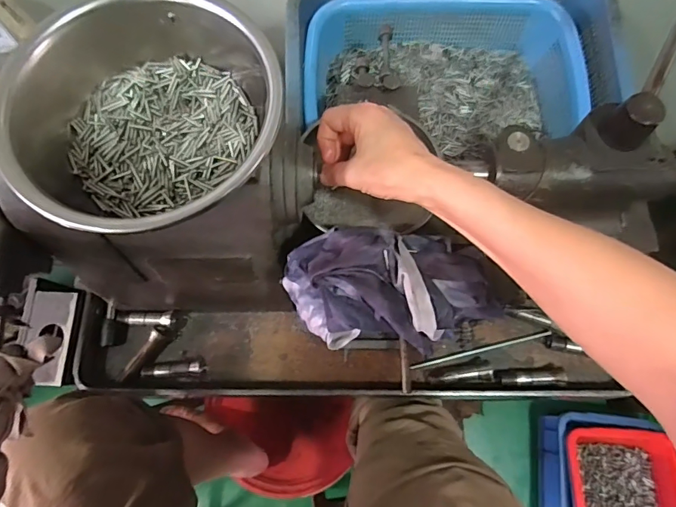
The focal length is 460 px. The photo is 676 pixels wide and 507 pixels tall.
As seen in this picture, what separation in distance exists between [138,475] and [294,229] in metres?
0.284

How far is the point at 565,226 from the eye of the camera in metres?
0.272

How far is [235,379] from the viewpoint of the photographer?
0.576m

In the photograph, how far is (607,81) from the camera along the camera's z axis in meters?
0.580

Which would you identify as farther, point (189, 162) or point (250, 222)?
point (250, 222)

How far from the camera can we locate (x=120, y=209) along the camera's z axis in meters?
0.324

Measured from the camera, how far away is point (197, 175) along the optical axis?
0.330m

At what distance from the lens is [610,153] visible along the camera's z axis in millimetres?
382

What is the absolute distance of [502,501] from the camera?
460mm

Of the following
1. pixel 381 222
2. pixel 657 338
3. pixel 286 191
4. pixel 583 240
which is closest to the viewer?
pixel 657 338

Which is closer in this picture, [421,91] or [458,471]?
[458,471]

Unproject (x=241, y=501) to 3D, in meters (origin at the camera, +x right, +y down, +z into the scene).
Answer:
(-0.242, 0.623, 1.145)

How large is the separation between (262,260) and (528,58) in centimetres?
50.0

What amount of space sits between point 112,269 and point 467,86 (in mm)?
506

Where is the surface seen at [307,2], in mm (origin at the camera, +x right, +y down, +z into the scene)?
(-39, -319, 579)

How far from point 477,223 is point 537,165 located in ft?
0.368

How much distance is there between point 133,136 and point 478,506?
0.450 meters

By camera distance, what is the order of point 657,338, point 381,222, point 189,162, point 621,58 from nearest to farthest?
point 657,338 → point 189,162 → point 381,222 → point 621,58

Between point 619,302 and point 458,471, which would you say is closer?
point 619,302

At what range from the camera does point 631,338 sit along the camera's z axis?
9.69 inches

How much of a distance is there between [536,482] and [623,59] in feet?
3.359

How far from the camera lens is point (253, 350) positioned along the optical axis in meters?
0.586

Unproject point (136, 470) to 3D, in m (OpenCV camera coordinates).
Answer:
(-0.195, 0.210, 0.441)
